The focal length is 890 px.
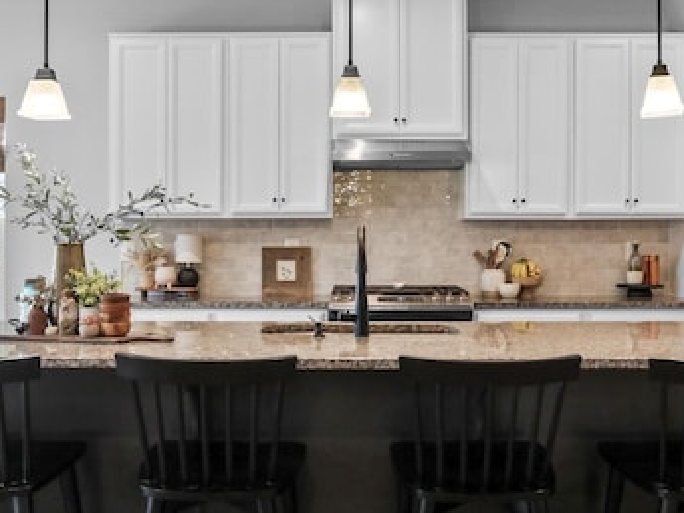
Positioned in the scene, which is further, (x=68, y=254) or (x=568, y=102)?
(x=568, y=102)

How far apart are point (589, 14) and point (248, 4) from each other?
2.00 metres

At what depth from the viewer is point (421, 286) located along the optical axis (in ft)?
17.1

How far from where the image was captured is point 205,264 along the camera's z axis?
207 inches

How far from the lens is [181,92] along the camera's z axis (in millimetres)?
4903

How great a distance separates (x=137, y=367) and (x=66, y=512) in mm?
808

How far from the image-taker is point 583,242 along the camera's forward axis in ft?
17.1

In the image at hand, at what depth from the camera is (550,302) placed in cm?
470

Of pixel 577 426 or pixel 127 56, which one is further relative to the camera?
pixel 127 56

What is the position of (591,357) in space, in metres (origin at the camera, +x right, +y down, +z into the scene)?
(0.67, 0.27, 2.41)

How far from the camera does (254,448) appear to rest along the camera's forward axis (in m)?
2.23

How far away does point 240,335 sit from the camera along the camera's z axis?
2.96 meters

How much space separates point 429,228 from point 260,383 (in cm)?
320

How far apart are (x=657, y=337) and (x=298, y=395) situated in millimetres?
1152

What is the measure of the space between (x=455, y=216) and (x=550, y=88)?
2.99 feet

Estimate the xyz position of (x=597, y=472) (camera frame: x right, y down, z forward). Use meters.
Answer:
(0.77, 0.65, 2.71)

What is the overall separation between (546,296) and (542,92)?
1.17 m

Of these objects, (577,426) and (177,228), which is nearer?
(577,426)

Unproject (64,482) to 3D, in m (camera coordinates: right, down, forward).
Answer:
(-0.80, 0.65, 2.60)

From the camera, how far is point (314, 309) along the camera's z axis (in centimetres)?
465

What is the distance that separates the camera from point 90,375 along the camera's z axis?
2.68 metres
